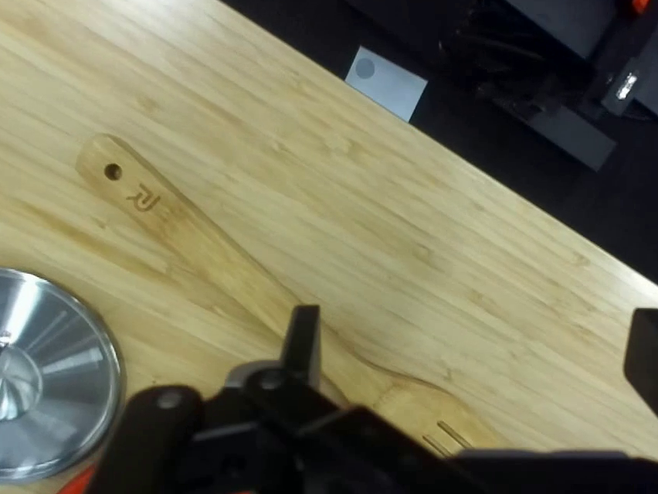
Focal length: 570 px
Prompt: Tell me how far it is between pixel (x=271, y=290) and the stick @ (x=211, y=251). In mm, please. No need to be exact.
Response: 36

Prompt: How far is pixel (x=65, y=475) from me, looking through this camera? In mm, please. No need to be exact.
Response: 324

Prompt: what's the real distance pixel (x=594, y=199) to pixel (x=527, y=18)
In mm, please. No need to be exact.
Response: 878

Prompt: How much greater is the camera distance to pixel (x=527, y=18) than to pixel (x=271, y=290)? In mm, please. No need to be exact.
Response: 80

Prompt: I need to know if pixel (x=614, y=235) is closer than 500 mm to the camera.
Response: No.

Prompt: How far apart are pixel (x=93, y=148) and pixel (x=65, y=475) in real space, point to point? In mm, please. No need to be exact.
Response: 183

